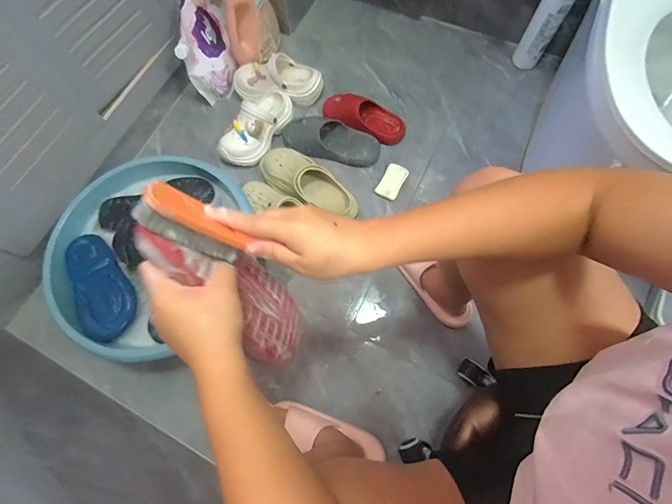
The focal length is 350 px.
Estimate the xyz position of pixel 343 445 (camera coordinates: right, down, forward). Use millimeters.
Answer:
(15, 398, 714)

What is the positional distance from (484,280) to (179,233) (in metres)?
0.375

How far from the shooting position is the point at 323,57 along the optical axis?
1127mm

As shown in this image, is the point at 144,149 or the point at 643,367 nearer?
the point at 643,367

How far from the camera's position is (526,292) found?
425 millimetres

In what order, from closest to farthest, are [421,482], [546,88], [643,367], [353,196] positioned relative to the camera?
[643,367], [421,482], [353,196], [546,88]

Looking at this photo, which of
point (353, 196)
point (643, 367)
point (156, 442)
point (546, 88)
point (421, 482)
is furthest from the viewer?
point (546, 88)

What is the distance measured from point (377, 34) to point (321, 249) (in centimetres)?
107.6

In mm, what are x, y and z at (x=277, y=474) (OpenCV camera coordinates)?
(-46, 174, 271)

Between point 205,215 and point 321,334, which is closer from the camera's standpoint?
point 205,215

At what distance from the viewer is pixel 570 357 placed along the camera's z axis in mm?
426

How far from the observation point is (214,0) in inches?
40.30

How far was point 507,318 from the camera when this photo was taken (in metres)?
0.448

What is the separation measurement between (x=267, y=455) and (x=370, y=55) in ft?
3.749

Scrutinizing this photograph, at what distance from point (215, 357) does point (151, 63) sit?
3.178 feet

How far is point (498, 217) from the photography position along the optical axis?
0.342m

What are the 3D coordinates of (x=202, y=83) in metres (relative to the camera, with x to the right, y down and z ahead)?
(-0.380, -0.480, 0.987)

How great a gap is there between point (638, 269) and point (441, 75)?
944 millimetres

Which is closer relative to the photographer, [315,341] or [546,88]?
[315,341]

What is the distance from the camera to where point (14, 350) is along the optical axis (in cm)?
75.8

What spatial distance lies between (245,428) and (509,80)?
117.3cm

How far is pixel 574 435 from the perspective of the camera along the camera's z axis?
0.945 feet

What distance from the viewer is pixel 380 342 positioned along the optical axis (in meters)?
0.840
